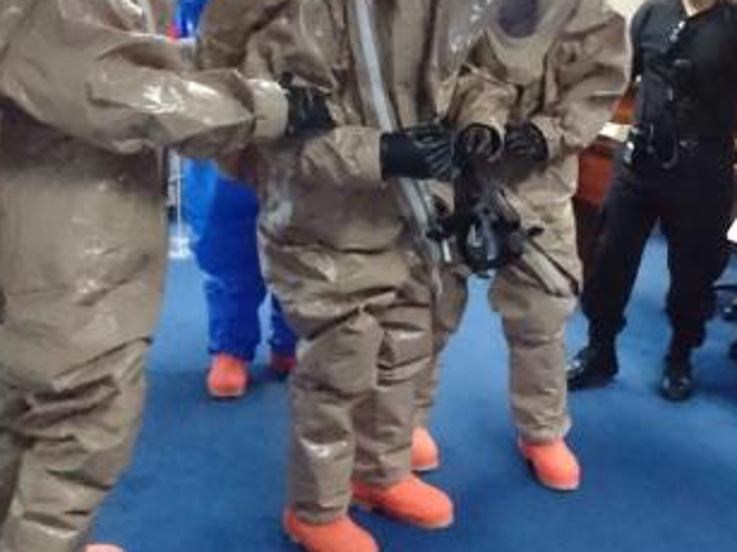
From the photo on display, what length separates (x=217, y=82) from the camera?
1.57m

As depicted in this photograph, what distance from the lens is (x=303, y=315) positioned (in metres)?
1.98

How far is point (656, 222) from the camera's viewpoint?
3024 millimetres

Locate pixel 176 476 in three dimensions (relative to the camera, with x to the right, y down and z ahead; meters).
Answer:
(-0.45, 0.47, 2.48)

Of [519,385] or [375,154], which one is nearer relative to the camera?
[375,154]

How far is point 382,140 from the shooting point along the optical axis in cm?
176

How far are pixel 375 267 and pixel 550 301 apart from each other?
57cm

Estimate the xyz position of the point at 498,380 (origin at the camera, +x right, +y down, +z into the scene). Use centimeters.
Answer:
(40, 32, 313)

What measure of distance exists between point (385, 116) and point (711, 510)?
1.24 meters

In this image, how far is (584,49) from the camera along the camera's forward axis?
7.26ft

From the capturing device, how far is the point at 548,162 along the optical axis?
2277mm

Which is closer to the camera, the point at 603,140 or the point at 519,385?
the point at 519,385

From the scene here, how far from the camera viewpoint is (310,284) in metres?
1.96

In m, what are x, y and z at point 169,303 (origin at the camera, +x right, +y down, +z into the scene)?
(-0.72, 0.10, 3.84)

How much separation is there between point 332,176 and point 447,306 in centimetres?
55

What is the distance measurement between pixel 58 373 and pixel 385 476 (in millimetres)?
883

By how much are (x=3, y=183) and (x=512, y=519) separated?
1.32 m

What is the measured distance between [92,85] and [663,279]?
3.39 metres

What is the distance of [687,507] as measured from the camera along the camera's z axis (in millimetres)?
2359

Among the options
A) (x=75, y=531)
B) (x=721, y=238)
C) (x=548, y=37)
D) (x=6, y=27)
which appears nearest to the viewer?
(x=6, y=27)

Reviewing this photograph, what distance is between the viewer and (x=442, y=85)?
1913 mm

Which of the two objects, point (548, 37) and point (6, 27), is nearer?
point (6, 27)

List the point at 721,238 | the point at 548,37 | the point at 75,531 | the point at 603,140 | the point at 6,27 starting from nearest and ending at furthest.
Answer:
the point at 6,27
the point at 75,531
the point at 548,37
the point at 721,238
the point at 603,140
